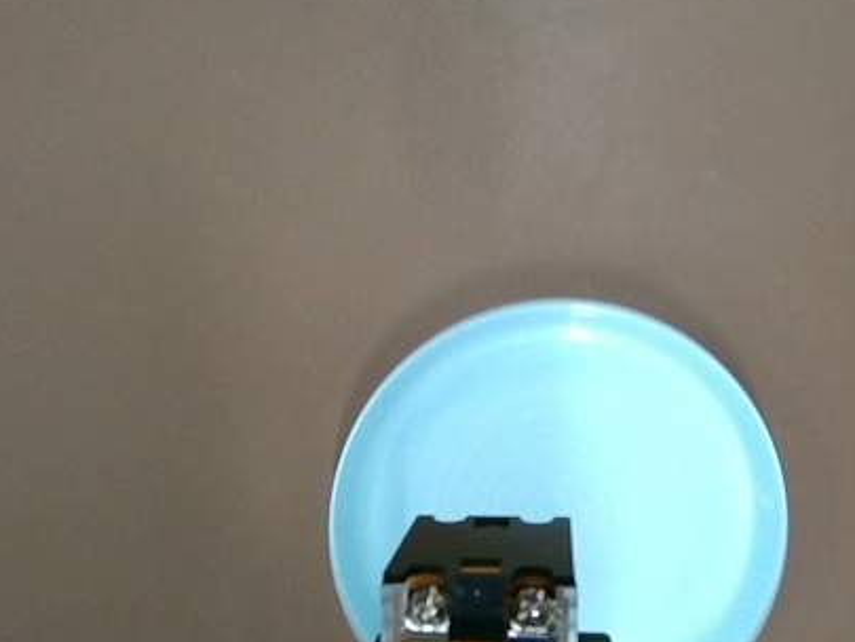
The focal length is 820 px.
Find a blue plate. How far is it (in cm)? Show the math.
Location: (543, 410)
Endpoints: (348, 440), (783, 547)
Size in the image = sqrt((783 - 348)**2 + (547 - 440)**2) = 448 px
True size ~ 18.3 cm
Depth = focal length * true size / size in the image = 820 * 18.3 / 448 = 33.5 cm
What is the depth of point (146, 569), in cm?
34.3
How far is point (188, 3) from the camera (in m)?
0.314
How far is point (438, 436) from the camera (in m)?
0.337
